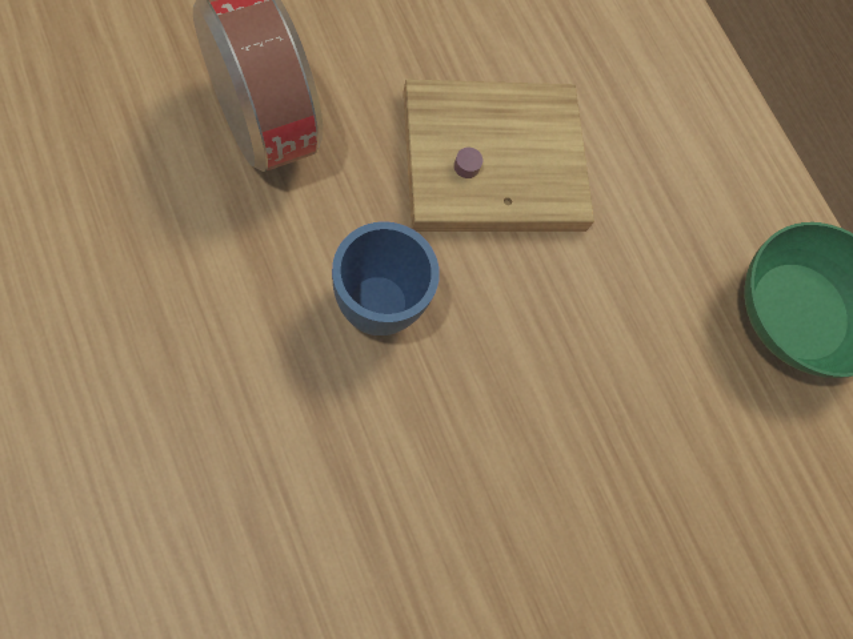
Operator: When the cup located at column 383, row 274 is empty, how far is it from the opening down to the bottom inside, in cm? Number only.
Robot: 4.5
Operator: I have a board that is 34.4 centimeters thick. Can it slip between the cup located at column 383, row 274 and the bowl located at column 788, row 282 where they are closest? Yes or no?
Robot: No.
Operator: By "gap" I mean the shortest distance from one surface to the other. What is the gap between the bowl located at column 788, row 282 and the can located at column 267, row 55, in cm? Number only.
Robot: 22.7
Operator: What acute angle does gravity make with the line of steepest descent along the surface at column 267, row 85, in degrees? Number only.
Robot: 51
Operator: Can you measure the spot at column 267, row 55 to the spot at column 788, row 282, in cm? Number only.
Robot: 29.7
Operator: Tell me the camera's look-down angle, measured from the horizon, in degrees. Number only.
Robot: 71
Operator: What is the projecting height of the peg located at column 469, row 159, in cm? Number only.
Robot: 0.8
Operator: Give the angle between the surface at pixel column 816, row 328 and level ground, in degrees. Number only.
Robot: 0
